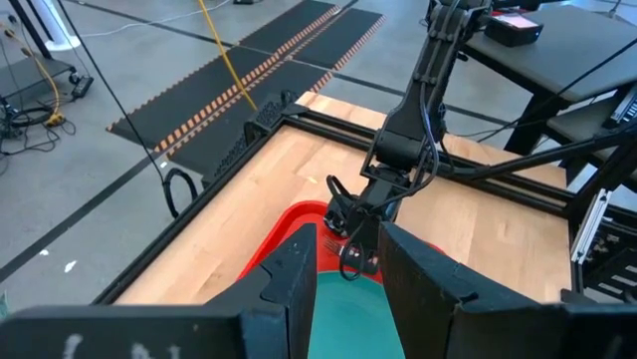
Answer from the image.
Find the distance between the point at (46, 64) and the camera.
Its depth is about 2.484 m.

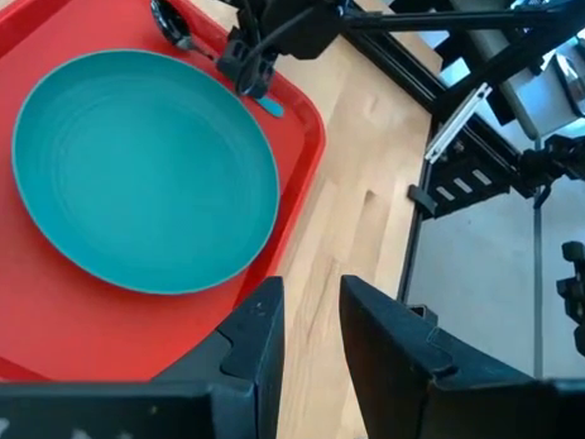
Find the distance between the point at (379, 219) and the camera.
Its depth is about 0.597 m.

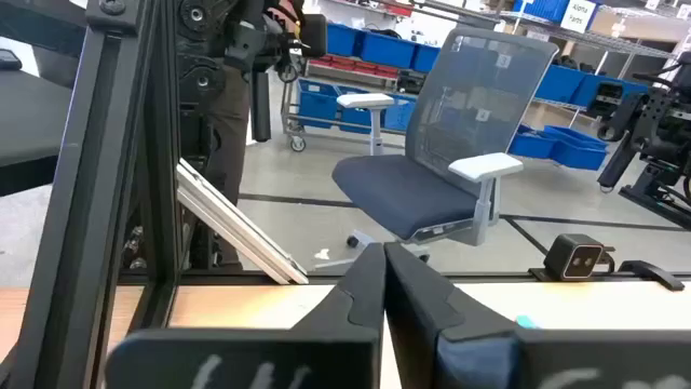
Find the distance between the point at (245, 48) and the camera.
Its depth is about 0.396 m.

